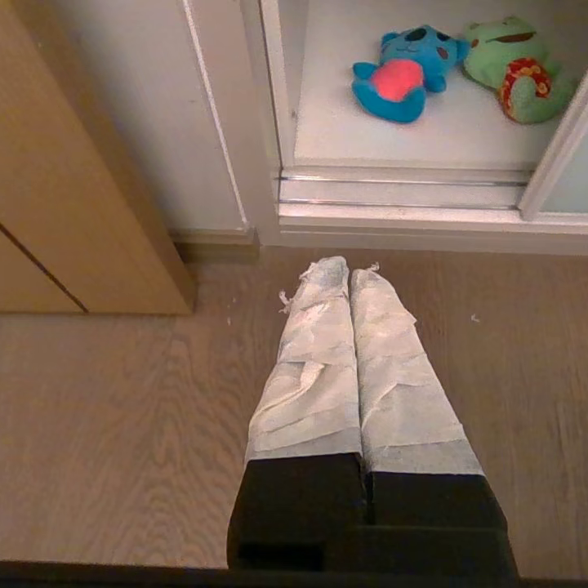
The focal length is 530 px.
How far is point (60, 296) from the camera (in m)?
0.74
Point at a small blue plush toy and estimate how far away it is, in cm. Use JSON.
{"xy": [420, 51], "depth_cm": 79.2}
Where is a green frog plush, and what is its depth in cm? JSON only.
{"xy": [508, 64], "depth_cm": 79.2}
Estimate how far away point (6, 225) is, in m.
0.57
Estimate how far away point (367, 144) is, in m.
0.83
